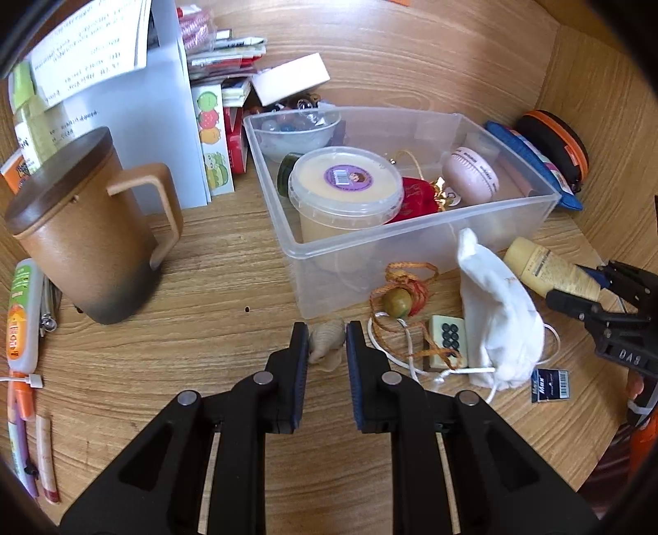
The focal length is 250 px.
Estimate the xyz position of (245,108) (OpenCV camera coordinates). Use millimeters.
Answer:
(-84, -158, 209)

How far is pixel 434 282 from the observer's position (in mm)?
181

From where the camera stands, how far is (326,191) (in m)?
0.132

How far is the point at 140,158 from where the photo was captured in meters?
0.162

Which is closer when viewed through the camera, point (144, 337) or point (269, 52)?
point (144, 337)

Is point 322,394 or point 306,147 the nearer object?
point 322,394

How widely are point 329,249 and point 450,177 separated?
18.7 cm

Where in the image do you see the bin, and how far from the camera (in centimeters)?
(415,231), 11.0 centimeters

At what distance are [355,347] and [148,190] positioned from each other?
0.227 m

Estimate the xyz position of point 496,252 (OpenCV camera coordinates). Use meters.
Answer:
(0.164, -0.013, 0.208)

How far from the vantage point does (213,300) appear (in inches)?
6.21

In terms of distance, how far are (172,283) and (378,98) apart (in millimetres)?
328

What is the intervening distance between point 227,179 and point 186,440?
0.719 feet

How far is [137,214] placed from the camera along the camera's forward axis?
0.407ft

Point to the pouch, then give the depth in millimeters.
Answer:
[498, 321], 106 millimeters

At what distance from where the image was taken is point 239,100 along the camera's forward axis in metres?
0.170

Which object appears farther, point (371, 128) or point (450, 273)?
point (371, 128)

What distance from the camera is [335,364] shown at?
12.7 centimetres

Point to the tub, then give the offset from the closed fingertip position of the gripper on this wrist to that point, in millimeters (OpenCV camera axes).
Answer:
(346, 185), offset (10, -80, 6)

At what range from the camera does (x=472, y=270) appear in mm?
125

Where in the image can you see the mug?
[82,239]
